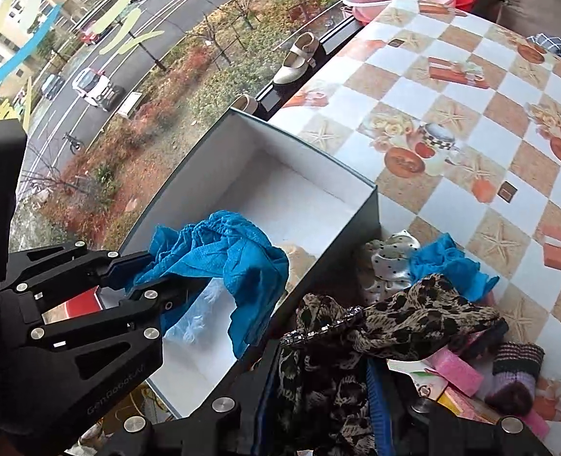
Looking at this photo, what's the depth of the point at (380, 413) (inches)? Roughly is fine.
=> 3in
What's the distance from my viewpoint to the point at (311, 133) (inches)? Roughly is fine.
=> 16in
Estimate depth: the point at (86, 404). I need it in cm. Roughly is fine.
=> 7cm
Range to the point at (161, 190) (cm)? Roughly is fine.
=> 33cm
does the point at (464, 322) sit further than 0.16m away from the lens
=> No
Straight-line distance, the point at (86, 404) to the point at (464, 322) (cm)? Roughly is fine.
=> 14cm
